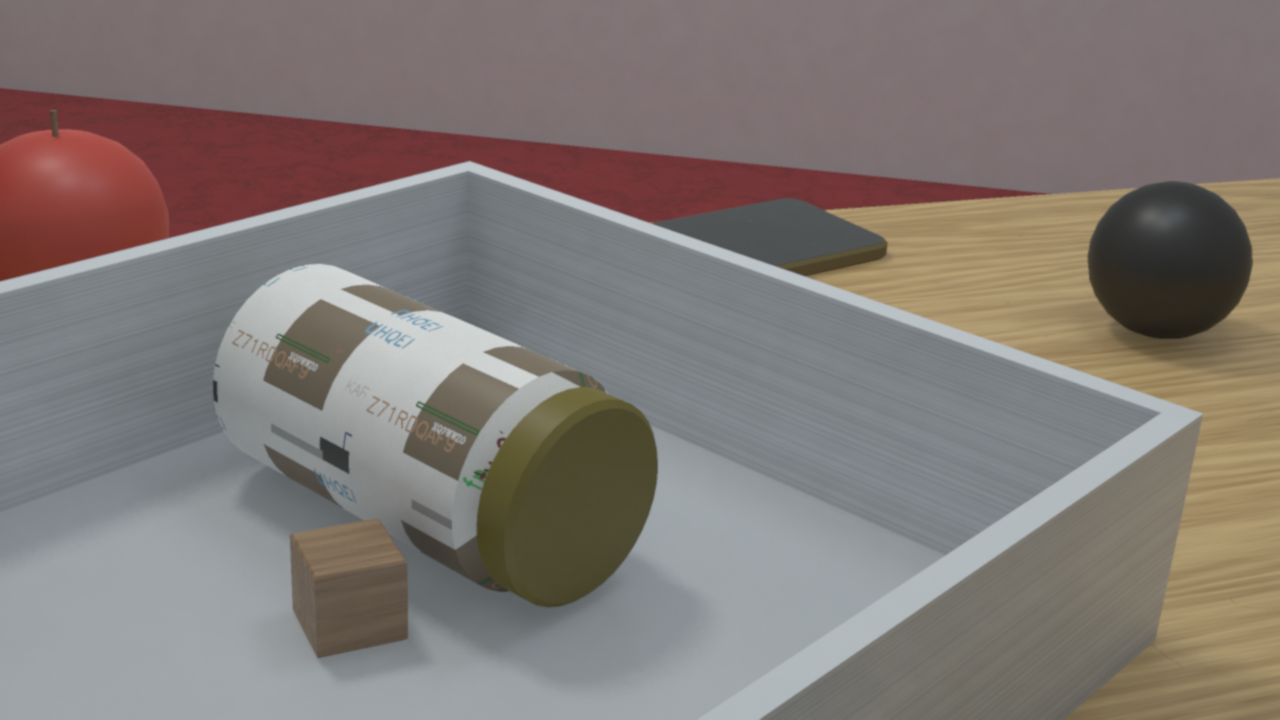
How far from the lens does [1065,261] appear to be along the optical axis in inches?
31.09

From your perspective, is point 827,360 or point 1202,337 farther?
point 1202,337

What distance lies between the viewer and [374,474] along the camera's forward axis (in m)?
0.478

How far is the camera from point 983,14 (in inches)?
152.72

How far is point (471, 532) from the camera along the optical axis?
461 mm

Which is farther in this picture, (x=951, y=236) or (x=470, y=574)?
(x=951, y=236)

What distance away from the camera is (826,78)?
4.004m

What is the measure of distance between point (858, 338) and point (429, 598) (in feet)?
0.515

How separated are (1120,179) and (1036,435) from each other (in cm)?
366.7

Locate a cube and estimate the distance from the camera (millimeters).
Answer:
[349,587], 450 millimeters

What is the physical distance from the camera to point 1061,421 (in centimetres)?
48.2

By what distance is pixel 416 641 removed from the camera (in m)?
0.466

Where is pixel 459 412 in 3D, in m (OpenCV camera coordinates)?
(-0.051, 0.015, 0.463)

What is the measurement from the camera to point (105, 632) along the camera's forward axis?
0.462 m

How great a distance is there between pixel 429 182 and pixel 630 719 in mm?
251

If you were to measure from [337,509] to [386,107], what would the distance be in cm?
380.6

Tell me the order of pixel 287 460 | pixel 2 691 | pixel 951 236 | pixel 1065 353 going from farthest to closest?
pixel 951 236 > pixel 1065 353 > pixel 287 460 > pixel 2 691

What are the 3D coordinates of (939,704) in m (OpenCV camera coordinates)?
(0.070, 0.080, 0.385)
